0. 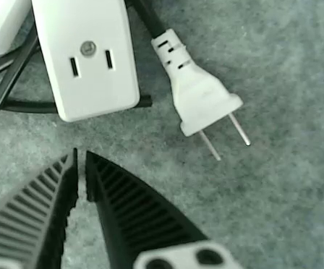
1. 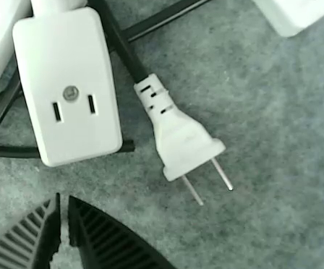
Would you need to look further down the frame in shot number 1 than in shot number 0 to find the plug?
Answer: Yes
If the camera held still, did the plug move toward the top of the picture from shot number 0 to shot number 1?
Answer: No
